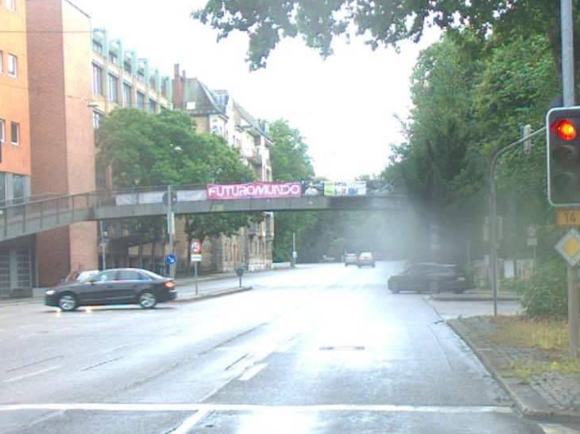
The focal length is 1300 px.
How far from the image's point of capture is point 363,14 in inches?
1143

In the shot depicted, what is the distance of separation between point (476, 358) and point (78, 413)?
346 inches

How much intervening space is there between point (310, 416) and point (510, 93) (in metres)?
55.0

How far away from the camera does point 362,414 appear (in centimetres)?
1317

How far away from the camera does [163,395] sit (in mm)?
14962

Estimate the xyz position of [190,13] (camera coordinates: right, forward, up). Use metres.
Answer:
(-1.97, 26.14, 3.88)

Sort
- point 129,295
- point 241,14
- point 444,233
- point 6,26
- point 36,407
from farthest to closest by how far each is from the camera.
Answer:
point 6,26 > point 444,233 > point 129,295 > point 241,14 > point 36,407

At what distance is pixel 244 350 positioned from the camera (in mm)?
23163

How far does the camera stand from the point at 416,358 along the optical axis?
2065 centimetres

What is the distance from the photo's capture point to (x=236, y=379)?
55.1 feet

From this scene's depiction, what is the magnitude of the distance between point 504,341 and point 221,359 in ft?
16.3

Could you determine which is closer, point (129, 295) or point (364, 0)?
point (364, 0)

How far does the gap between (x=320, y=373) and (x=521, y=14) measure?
1426 centimetres

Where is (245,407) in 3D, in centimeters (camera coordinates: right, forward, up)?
(-46, 1367, -193)

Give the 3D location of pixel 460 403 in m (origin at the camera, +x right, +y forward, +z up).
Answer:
(1.88, 14.20, -1.96)

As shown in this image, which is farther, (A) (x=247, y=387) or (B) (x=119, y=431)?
(A) (x=247, y=387)

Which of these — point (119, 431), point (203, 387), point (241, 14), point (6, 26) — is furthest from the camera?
point (6, 26)

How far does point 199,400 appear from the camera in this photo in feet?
47.6

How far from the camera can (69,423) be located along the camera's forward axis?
506 inches

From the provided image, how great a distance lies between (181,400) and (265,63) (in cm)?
1464

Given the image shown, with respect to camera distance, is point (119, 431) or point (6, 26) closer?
point (119, 431)

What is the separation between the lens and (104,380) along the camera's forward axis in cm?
1725

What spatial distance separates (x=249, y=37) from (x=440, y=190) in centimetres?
4577
